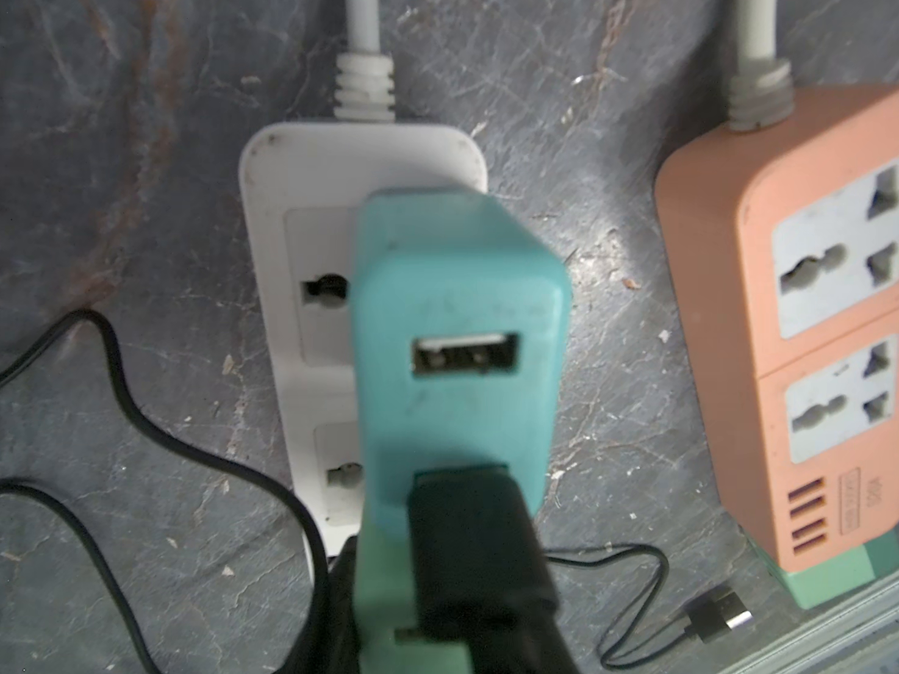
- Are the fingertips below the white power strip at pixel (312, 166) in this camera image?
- Yes.
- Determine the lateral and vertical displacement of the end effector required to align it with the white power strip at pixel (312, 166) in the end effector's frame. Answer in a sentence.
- Move 27 millimeters left and 78 millimeters up to align with the white power strip at pixel (312, 166).
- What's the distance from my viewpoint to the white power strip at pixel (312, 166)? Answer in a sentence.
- The camera is 94 millimeters from the white power strip at pixel (312, 166).
